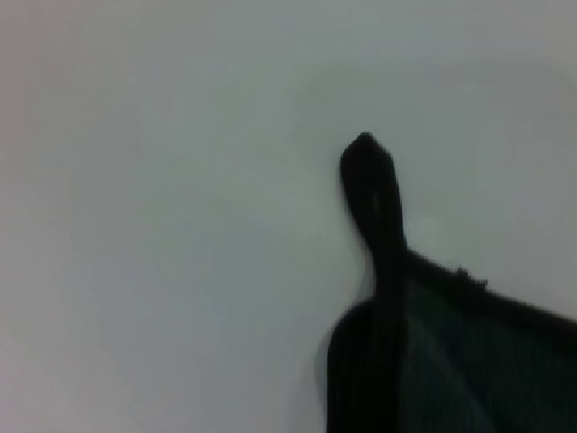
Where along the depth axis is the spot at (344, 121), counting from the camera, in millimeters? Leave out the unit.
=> 263
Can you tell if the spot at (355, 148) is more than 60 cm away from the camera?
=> no
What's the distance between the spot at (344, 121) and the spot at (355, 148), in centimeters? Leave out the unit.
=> 1.4
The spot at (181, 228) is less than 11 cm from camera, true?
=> no
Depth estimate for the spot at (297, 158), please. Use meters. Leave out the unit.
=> 0.253
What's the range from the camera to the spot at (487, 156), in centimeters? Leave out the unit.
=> 26.6
